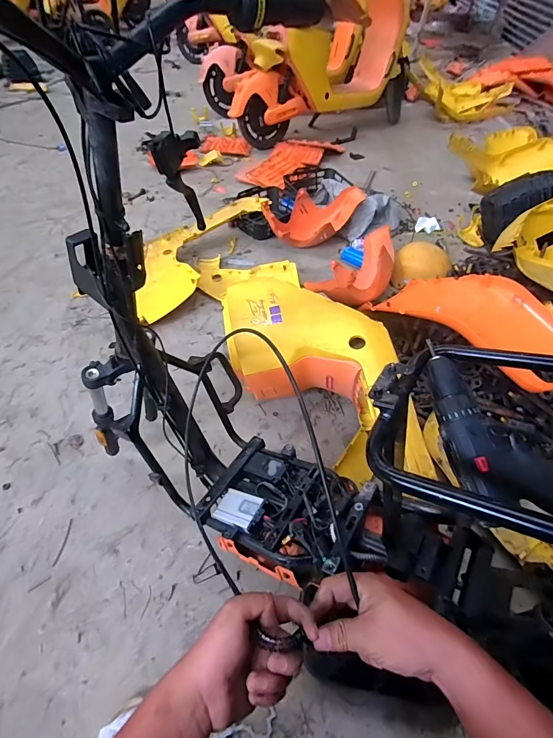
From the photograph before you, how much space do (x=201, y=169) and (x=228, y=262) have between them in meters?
0.955

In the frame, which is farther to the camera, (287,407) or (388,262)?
(388,262)

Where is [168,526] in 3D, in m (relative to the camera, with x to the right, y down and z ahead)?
(-0.264, 0.384, 0.888)

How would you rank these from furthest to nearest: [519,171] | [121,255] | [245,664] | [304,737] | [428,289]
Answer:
[519,171], [428,289], [304,737], [121,255], [245,664]

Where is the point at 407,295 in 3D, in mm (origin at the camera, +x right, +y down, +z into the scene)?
(441, -246, 1229)

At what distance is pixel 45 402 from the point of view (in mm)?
1113

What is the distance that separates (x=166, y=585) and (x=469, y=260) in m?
1.663

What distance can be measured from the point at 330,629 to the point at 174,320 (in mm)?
1180

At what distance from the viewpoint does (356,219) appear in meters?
1.666

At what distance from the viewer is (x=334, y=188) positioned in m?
1.746

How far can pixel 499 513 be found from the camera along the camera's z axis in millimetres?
278

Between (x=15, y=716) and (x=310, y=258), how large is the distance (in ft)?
5.353

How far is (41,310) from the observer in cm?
134.6

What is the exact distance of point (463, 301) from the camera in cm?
119.6

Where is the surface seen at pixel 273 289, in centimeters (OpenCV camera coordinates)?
(-0.9, -22.5, 103.6)

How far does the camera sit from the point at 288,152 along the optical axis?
218.2 centimetres

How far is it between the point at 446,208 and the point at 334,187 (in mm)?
631

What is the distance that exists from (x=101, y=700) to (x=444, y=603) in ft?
2.188

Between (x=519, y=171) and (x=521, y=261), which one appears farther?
(x=519, y=171)

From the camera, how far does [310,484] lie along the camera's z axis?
0.728 metres

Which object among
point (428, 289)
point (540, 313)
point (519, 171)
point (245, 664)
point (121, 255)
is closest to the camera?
point (245, 664)

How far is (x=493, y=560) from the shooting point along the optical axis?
1.822 feet

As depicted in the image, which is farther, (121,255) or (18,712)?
(18,712)
